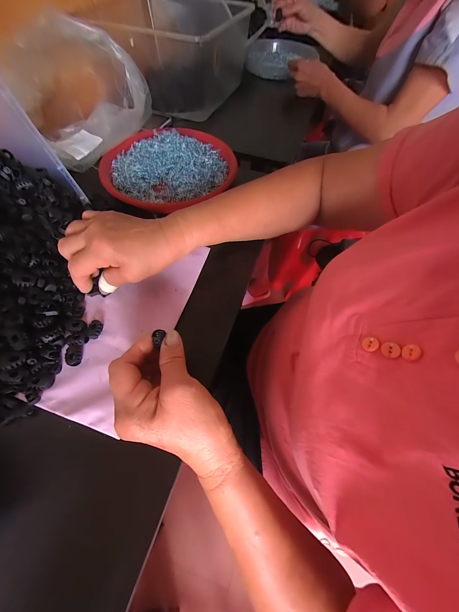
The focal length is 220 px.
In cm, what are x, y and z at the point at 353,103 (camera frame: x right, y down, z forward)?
(29.6, -48.5, 53.7)

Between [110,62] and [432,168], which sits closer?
[432,168]

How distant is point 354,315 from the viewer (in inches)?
7.86

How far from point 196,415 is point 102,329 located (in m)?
0.173

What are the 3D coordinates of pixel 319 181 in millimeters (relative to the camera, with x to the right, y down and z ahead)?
(116, -162, 291)

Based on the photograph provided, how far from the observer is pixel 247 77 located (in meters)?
0.650

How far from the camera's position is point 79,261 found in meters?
0.230

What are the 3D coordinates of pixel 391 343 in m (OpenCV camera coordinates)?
(0.125, 0.029, 0.173)

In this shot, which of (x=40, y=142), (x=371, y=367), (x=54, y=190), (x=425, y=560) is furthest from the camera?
(x=54, y=190)

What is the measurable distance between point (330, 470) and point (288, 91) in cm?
89.5

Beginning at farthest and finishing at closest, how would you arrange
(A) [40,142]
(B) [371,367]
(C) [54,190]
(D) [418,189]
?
(C) [54,190] → (A) [40,142] → (D) [418,189] → (B) [371,367]

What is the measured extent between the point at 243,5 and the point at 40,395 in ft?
2.813

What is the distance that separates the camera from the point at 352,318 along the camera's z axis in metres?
0.200

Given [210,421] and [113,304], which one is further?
[113,304]

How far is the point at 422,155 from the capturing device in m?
0.194

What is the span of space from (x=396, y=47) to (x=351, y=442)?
83.6 cm

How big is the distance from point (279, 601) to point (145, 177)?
54.0 cm

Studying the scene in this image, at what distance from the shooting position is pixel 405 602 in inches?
4.47

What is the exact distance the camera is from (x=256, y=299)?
1.143 m

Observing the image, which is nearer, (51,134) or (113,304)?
(113,304)

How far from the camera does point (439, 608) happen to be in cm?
10.6

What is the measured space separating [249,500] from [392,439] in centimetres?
11.9

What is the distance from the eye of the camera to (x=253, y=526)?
0.178 metres
